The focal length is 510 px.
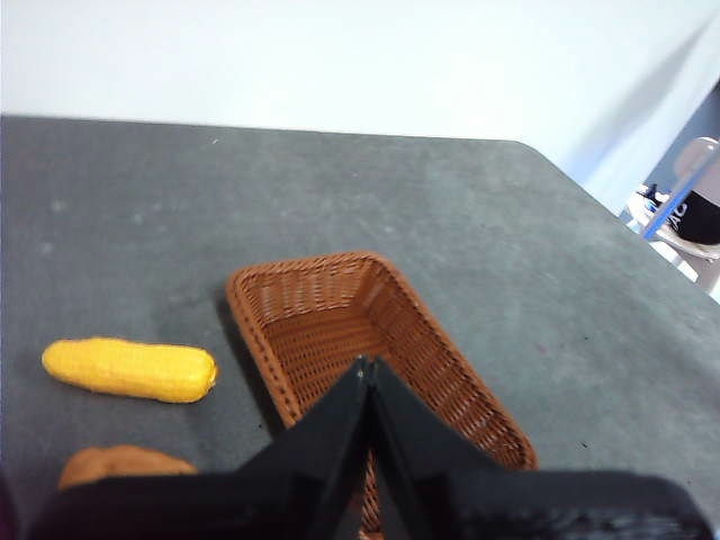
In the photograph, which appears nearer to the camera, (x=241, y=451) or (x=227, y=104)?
(x=241, y=451)

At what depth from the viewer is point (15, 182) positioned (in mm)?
585

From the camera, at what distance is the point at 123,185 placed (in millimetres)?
641

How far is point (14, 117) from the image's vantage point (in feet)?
2.20

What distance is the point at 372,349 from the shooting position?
55.4cm

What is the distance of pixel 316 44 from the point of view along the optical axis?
80.4cm

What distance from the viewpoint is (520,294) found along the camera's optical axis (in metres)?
0.74

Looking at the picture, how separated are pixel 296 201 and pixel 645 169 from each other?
132.1 cm

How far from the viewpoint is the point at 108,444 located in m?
0.40

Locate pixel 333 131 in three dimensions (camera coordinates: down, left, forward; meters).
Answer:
(-0.258, 0.064, 0.942)

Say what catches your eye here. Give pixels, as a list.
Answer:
- blue stick (678, 194)

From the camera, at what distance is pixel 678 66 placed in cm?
130.3

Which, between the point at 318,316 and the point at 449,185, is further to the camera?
the point at 449,185

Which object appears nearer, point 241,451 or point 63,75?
point 241,451

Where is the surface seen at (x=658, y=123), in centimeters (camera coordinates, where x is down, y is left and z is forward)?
(-41.8, -82.1, 145.3)

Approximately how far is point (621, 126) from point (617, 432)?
105.4cm

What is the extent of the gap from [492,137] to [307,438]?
45.62 inches

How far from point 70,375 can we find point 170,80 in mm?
492
